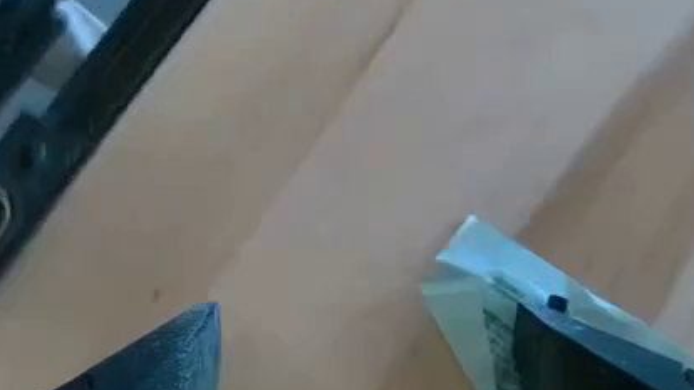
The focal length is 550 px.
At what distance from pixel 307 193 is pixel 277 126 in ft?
0.055

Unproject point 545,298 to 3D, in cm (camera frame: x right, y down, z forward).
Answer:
(3.3, 1.8, 9.2)

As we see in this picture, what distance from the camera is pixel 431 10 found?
0.397ft

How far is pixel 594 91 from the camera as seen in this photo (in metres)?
0.110

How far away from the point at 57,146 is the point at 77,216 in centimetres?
1.8

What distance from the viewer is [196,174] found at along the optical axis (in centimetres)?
11.4

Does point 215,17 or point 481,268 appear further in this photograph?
point 215,17

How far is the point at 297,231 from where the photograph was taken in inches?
4.22

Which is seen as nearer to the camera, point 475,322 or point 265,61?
point 475,322

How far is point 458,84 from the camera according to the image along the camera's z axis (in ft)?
0.375

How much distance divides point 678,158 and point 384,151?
55 mm

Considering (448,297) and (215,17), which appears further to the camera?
(215,17)

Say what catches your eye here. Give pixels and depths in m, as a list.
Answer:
- Stevia sachet (502, 327): 0.093 m
- table (332, 179): 0.110 m

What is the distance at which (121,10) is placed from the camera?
0.428ft

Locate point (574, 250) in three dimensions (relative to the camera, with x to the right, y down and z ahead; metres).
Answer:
(0.040, 0.010, 0.097)

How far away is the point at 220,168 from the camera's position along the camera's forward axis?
11.4 cm

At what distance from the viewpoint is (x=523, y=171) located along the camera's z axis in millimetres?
106

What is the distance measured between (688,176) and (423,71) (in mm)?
54
